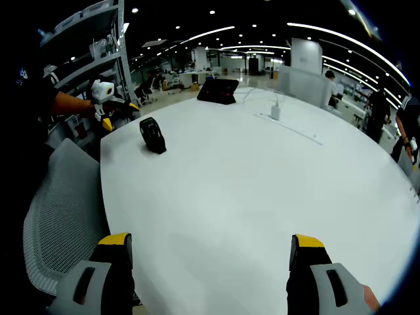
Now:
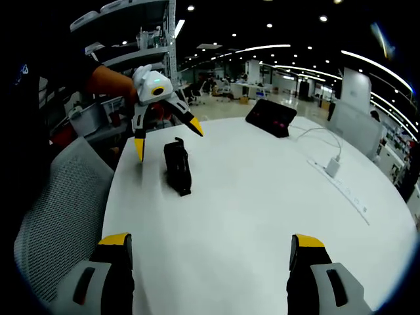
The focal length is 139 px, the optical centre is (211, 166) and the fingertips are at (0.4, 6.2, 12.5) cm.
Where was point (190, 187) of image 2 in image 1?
[165, 146]
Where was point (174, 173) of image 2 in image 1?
[151, 139]
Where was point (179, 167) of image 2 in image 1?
[154, 131]
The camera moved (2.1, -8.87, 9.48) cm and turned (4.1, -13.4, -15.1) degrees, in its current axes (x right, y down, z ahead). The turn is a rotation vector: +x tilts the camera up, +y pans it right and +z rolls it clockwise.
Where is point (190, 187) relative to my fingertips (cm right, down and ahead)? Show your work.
In image 1: (165, 146)
Lens distortion: small
With the camera's turn undone = (165, 146) rotated by (-4.1, 13.4, 15.1) degrees = (204, 150)
Shift in y = 150 - 187 = -37 px
Pixels from centre = 150 - 166 = -16 px
Depth = (focal length · move down - pixels from centre · move ahead) / shift = (139 · (-8.87) - (-16) · 9.48) / (-37) = (-1232.93 - (-151.68)) / (-37) = -1081.25 / (-37) = 29.2 cm
Right of the camera = (x - centre x) · depth / focal length = (190 - 211) · 29.2 / 139 = -4.4 cm
Down from the camera = (y - centre y) · depth / focal length = (187 - 166) · 29.2 / 139 = 4.4 cm
From the fingertips = (right, down, depth) - fingertips = (-4.4, 4.4, 29.2) - (0.4, 6.2, 12.5) = (-4.8, -1.8, 16.7) cm
If I closed now, would that point be between the fingertips? no
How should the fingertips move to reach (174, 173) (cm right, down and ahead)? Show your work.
In image 1: (151, 139)
Lens distortion: too large to triangulate
Depth ≈ 27.8 cm
Right of the camera = (x - centre x) · depth / focal length = (174 - 211) · 27.8 / 139 = -7.4 cm
Down from the camera = (y - centre y) · depth / focal length = (173 - 166) · 27.8 / 139 = 1.4 cm
From the fingertips = (right, down, depth) - fingertips = (-7.4, 1.4, 27.8) - (0.4, 6.2, 12.5) = (-7.8, -4.8, 15.3) cm
If I closed now, would that point be between the fingertips? no
